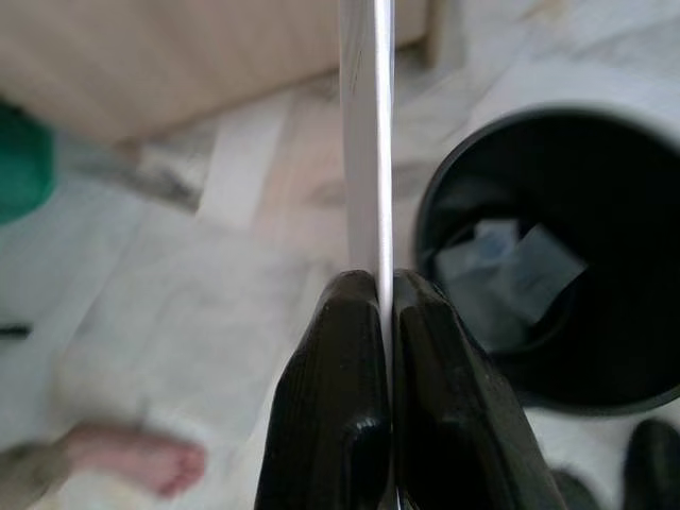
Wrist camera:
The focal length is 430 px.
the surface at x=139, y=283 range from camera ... 80.9 centimetres
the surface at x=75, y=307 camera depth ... 82.9 centimetres
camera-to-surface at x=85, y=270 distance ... 83.3 centimetres
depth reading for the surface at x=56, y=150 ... 86.7 centimetres
